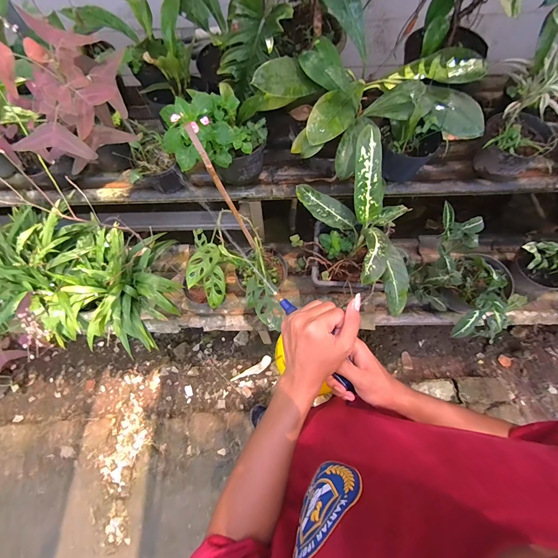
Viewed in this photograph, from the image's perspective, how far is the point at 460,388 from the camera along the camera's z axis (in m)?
1.403

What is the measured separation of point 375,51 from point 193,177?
1249mm

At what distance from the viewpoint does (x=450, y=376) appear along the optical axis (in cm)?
146.2

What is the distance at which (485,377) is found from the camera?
1.435 m

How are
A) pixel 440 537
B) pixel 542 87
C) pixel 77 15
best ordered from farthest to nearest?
pixel 77 15
pixel 542 87
pixel 440 537

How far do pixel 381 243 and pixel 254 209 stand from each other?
1.552 feet

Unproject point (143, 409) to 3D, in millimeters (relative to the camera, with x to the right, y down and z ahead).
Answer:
(-656, 631, 1452)

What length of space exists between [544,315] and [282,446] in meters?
1.183

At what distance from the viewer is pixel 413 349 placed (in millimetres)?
1525

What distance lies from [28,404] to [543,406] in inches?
95.95

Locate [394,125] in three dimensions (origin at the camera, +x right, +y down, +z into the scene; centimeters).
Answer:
(33.4, -44.4, 86.8)

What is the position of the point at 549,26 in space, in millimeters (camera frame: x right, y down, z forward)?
(597, -559, 664)

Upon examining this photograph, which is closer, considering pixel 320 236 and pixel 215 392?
pixel 320 236

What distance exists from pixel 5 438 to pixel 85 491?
473mm

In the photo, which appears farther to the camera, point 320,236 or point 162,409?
point 162,409

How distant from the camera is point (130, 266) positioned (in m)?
0.919

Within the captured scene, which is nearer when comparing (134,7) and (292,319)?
(292,319)

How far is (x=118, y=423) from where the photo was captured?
1.427m

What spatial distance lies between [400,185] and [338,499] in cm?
89.4

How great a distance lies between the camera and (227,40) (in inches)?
32.50

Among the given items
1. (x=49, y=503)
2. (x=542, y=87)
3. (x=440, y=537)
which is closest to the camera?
(x=440, y=537)

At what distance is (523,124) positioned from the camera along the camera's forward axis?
875 mm

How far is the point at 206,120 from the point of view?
692 mm
